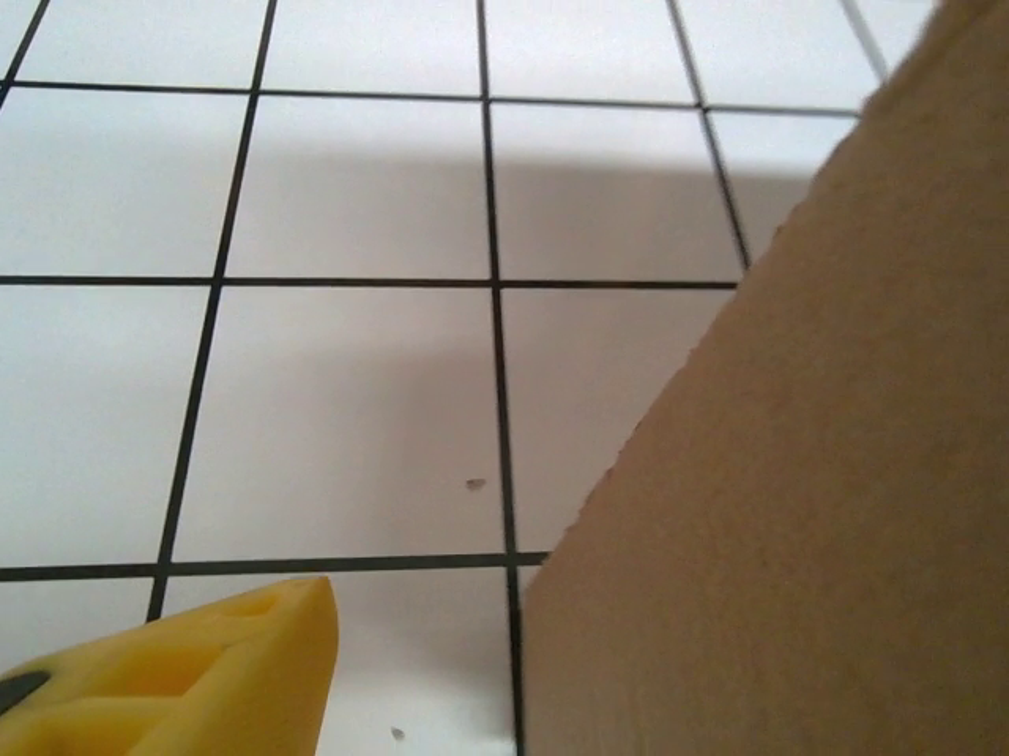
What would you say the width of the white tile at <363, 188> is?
9.5 centimeters
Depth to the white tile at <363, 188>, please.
24.7 centimeters
